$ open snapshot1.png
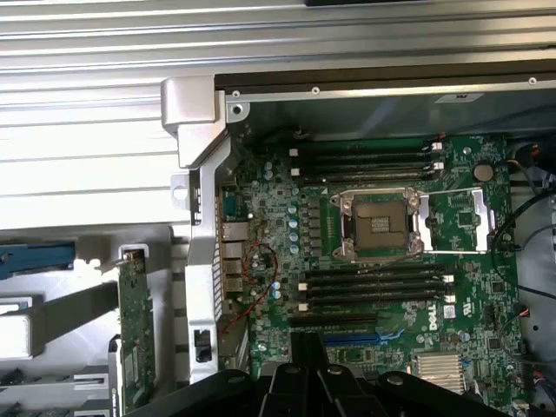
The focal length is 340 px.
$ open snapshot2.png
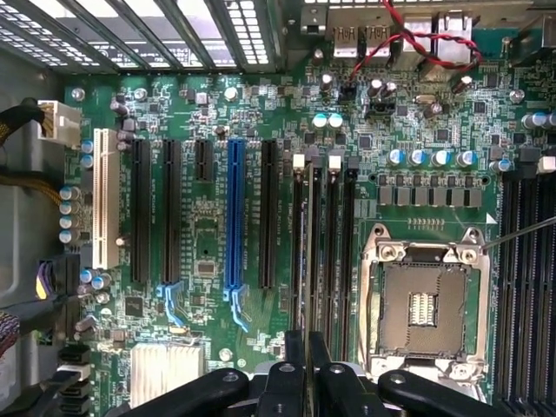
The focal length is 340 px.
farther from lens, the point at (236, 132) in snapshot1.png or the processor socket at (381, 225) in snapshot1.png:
The processor socket at (381, 225) in snapshot1.png.
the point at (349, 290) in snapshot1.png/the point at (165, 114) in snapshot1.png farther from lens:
The point at (349, 290) in snapshot1.png.
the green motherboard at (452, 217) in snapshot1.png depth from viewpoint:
0.363 metres.
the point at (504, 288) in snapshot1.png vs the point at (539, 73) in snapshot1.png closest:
The point at (539, 73) in snapshot1.png.
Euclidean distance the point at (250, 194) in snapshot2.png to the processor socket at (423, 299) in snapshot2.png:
0.124 metres.
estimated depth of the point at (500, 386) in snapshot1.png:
0.353 metres.
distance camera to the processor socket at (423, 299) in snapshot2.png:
0.207 metres.
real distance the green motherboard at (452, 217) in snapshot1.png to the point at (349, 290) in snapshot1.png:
0.136 metres.
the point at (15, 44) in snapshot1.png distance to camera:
0.394 metres.
